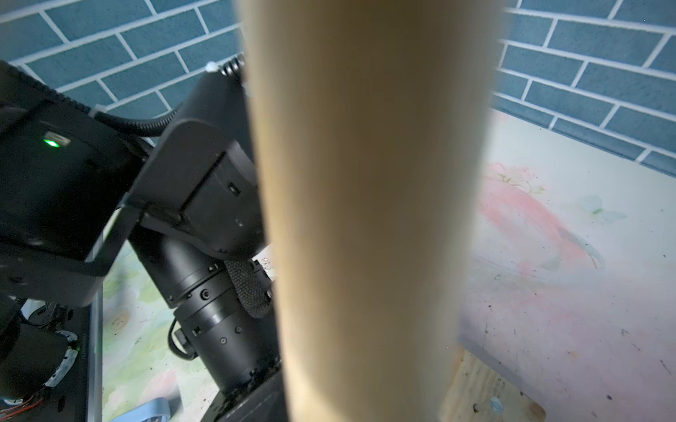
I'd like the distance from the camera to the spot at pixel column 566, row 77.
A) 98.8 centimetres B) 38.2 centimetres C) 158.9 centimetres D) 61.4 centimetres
B) 38.2 centimetres
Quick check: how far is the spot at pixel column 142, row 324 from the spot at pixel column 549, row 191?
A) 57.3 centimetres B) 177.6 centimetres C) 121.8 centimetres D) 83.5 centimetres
A) 57.3 centimetres
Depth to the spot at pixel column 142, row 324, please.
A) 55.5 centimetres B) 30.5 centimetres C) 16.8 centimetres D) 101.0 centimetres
B) 30.5 centimetres
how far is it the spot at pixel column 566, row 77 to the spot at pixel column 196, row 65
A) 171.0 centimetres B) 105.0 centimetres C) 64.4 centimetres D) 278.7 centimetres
C) 64.4 centimetres
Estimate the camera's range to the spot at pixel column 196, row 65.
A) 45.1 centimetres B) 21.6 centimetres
A) 45.1 centimetres
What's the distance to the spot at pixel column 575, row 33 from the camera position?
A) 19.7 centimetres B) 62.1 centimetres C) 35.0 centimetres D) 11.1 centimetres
C) 35.0 centimetres
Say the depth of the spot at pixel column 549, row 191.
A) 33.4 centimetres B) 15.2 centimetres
A) 33.4 centimetres
